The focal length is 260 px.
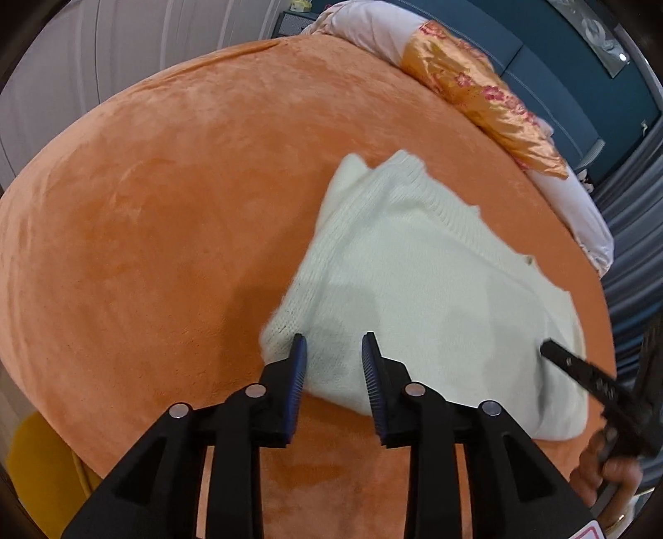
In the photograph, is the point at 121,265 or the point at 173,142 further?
the point at 173,142

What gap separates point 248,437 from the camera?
5.6cm

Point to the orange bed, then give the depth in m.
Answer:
(166,207), 0.160 m

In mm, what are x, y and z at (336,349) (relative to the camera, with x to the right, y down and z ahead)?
(2, 42, 146)

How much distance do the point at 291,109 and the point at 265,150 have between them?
105 mm

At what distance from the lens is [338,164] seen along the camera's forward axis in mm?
253

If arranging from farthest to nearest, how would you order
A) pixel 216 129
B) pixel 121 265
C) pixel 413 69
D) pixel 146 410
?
pixel 413 69, pixel 216 129, pixel 121 265, pixel 146 410

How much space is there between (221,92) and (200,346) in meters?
0.31

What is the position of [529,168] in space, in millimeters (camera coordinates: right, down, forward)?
(701, -386, 650)

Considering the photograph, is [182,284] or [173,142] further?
[173,142]

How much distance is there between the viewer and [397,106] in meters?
0.42

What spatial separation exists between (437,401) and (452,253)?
0.18 meters

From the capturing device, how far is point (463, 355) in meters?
0.18

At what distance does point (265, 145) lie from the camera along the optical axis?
0.23 meters

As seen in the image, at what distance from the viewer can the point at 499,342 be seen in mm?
197

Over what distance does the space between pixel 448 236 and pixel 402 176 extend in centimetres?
7.3

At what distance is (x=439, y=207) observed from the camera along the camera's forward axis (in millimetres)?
240

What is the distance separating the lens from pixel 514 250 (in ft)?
1.11
